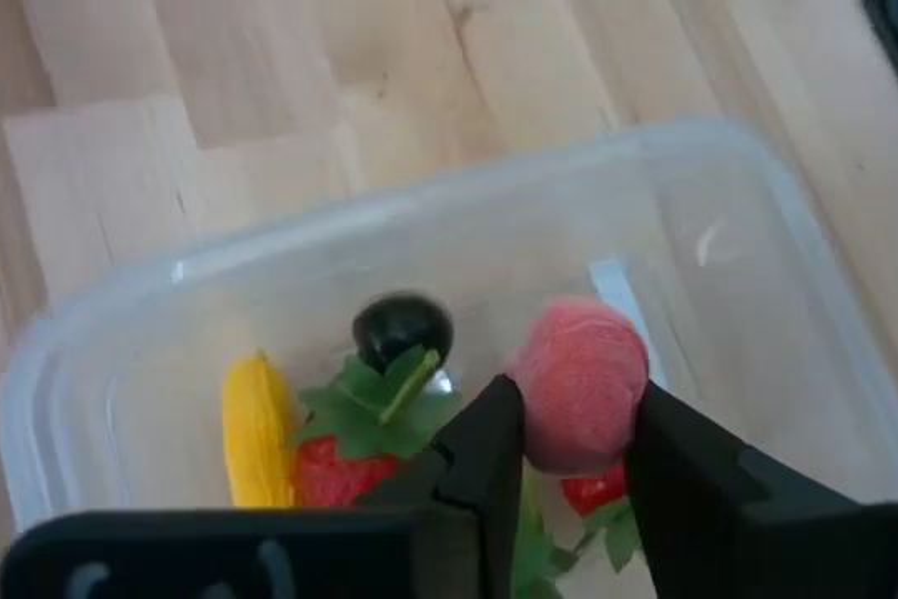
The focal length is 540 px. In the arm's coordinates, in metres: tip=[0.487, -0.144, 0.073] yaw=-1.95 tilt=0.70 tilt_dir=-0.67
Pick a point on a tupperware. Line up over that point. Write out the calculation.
Tupperware: at (765, 250)
Going straight down, the gripper lands at: (569, 398)
Error right in the image ≈ 0.092 m
Error up in the image ≈ 0.064 m
Image right, in the arm's axes = (cos(yaw), sin(yaw)) = (cos(-1.95), sin(-1.95)) = (-0.370, -0.929)
Image up, in the arm's axes = (-sin(yaw), cos(yaw)) = (0.929, -0.370)
Move = error right × image right + error up × image up = 0.092 × (-0.370, -0.929) + 0.064 × (0.929, -0.370) = (0.025, -0.109) m
New position = tip + move = (0.487, -0.144) + (0.025, -0.109) = (0.512, -0.253) m
Distance to move = √(0.025² + (-0.109)²) = 0.112 m
Lined up before the move (within 0.02 m)? 0.112 ≥ 0.02, so no
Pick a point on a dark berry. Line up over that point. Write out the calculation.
Dark berry: at (401, 325)
Going straight down, the gripper lands at: (569, 398)
Error right in the image ≈ -0.035 m
Error up in the image ≈ 0.022 m
Image right, in the arm's axes = (cos(yaw), sin(yaw)) = (cos(-1.95), sin(-1.95)) = (-0.370, -0.929)
Image up, in the arm's axes = (-sin(yaw), cos(yaw)) = (0.929, -0.370)
Move = error right × image right + error up × image up = -0.035 × (-0.370, -0.929) + 0.022 × (0.929, -0.370) = (0.033, 0.024) m
New position = tip + move = (0.487, -0.144) + (0.033, 0.024) = (0.520, -0.120) m
Distance to move = √(0.033² + 0.024²) = 0.041 m
Lined up before the move (within 0.02 m)? 0.041 ≥ 0.02, so no
